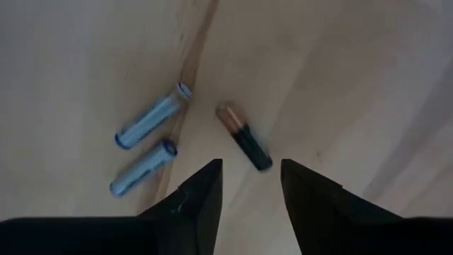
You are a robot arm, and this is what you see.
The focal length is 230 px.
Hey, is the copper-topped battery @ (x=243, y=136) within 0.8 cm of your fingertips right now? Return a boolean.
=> False
